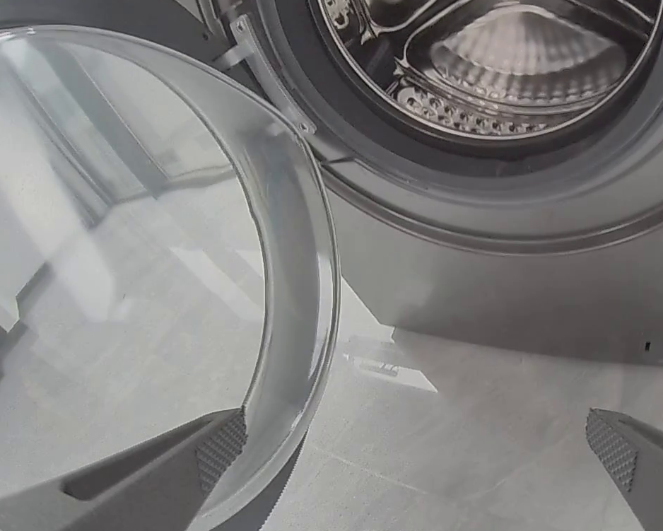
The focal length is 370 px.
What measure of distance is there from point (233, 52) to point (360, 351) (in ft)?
1.751

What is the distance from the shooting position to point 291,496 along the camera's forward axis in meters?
0.545

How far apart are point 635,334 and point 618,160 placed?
0.245 m

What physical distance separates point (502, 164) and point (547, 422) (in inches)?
13.56

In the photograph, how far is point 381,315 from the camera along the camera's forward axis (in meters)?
0.602

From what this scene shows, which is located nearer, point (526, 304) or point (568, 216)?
point (568, 216)

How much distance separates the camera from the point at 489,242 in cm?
30.5

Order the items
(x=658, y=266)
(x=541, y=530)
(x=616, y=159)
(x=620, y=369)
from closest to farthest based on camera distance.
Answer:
1. (x=616, y=159)
2. (x=658, y=266)
3. (x=541, y=530)
4. (x=620, y=369)

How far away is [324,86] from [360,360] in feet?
1.594

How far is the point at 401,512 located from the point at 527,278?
1.152 feet

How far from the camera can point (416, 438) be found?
502 millimetres

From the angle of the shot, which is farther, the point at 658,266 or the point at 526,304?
the point at 526,304

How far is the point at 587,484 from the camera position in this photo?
331 millimetres

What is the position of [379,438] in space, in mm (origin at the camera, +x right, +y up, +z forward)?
(66, -264, 533)

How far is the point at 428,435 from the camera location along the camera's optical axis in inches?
19.46

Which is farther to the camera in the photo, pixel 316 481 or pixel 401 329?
pixel 401 329

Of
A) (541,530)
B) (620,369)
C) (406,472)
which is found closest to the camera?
(541,530)

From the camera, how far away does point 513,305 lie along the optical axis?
0.385m

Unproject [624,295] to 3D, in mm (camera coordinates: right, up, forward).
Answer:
(272, -35, 279)

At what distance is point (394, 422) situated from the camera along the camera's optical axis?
1.772 ft

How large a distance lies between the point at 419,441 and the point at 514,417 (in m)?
0.139

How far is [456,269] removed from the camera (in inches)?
15.14

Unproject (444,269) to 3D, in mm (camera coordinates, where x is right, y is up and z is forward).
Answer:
(125, -5, 395)
